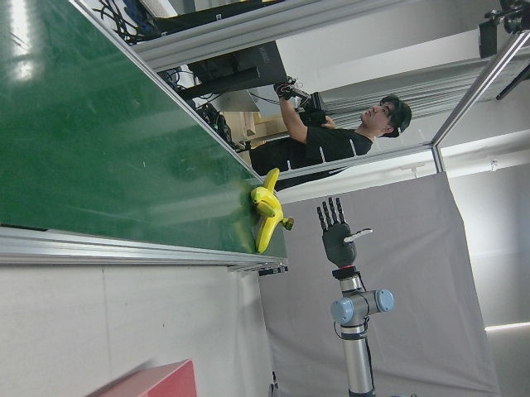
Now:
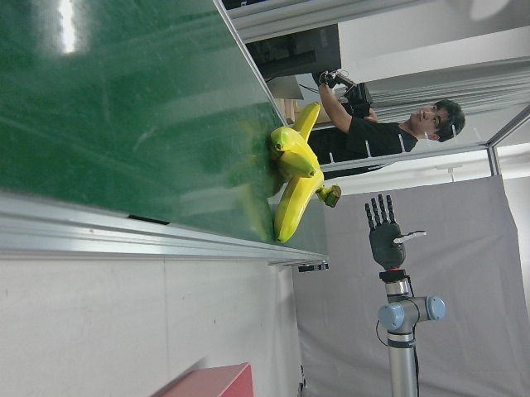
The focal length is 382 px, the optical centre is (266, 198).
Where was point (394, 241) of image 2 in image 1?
[344, 240]
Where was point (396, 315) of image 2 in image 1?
[346, 309]
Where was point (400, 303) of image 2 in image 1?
[350, 298]
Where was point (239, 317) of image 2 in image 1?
[193, 321]
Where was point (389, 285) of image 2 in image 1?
[343, 282]
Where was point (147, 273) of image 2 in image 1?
[84, 281]
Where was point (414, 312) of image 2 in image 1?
[363, 305]
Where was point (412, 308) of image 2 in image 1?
[362, 302]
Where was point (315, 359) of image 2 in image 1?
[284, 360]
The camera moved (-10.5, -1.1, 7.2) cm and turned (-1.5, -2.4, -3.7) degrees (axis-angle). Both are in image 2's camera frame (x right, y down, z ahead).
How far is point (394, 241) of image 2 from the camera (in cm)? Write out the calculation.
In image 1: (344, 240)
Lens distortion: small
Without the rotation = (344, 240) rotated by (1.5, 2.4, 3.7) degrees = (358, 236)
Shift in x = 358 - 394 = -36 px
Pixels from centre = 358 - 266 = 92 px
Depth = (focal length * move right - pixels from centre * move ahead) / shift = (382 * (-10.5) - 92 * 7.2) / (-36) = (-4011 - 662.4) / (-36) = -4673.4 / (-36) = 129.8 cm
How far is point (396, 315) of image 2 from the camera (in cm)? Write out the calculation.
In image 1: (346, 309)
Lens distortion: small
Without the rotation = (346, 309) rotated by (1.5, 2.4, 3.7) degrees = (355, 305)
Shift in x = 355 - 396 = -41 px
Pixels from centre = 355 - 266 = 89 px
Depth = (focal length * move right - pixels from centre * move ahead) / shift = (382 * (-10.5) - 89 * 7.2) / (-41) = (-4011 - 640.8) / (-41) = -4651.8 / (-41) = 113.5 cm
